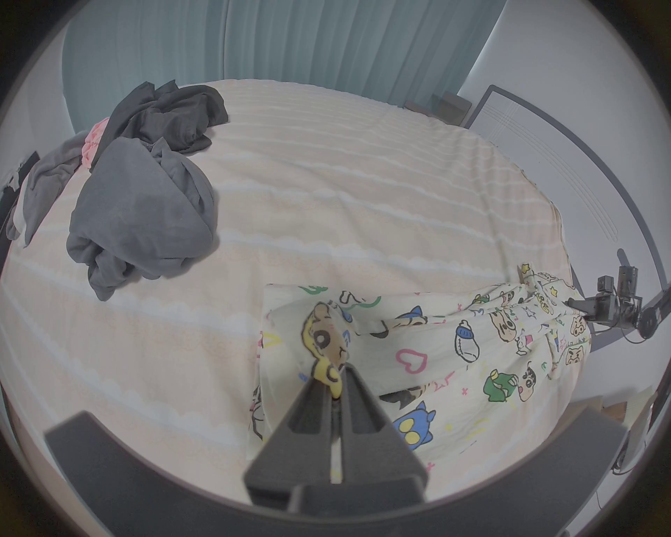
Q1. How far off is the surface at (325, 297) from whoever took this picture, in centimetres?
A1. 12.2 centimetres

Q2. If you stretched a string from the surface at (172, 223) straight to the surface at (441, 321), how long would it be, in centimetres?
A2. 22.9 centimetres

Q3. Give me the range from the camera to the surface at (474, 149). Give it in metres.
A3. 0.501 metres

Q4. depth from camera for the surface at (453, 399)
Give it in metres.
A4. 0.117 metres

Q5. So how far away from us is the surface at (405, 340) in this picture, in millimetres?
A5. 117 millimetres

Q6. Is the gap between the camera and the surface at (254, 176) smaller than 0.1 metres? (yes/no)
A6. no

